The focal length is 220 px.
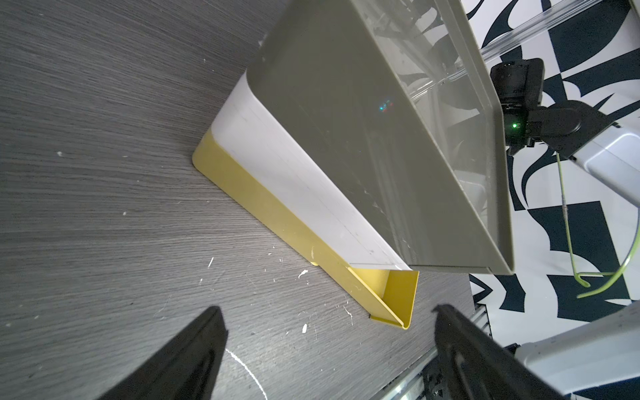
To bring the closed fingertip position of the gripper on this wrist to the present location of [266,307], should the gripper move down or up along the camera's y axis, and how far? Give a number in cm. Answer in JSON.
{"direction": "down", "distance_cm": 7.0}

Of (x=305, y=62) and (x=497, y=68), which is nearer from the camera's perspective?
(x=305, y=62)

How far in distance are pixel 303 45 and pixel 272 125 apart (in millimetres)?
51

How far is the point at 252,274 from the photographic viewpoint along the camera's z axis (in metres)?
0.247

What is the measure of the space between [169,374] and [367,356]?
0.345 meters

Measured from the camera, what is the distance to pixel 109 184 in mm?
184

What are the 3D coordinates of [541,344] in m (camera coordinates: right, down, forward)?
(0.331, 0.221, 0.344)

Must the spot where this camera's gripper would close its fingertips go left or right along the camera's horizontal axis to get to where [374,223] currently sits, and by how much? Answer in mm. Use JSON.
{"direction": "right", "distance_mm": 36}

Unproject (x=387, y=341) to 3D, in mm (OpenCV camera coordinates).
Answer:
(101, 232, 372)

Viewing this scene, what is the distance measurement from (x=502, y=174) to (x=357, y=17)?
0.199 meters

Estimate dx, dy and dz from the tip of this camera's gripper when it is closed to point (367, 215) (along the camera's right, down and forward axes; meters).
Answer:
(0.030, -0.035, 0.067)

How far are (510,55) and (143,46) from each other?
3.052ft

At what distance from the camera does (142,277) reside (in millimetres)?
186

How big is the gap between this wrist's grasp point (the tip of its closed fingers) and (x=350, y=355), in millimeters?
279

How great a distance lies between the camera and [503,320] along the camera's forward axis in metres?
0.662

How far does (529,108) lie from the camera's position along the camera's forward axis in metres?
0.323

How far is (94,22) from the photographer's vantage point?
0.645 ft

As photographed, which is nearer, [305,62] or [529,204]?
[305,62]

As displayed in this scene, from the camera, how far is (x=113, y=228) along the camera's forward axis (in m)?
0.180

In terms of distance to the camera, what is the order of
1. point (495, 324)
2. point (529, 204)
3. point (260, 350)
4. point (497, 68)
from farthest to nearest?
point (495, 324), point (529, 204), point (497, 68), point (260, 350)

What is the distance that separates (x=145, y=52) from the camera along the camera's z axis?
0.716 ft

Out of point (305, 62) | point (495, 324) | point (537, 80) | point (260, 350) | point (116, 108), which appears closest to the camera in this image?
point (305, 62)

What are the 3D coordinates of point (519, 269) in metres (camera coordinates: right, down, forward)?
(0.554, 0.209, 0.642)

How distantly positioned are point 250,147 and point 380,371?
37.6cm

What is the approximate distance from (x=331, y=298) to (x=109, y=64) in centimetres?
33.7

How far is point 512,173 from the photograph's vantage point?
66.8 cm

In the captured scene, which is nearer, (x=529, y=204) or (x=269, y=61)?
(x=269, y=61)
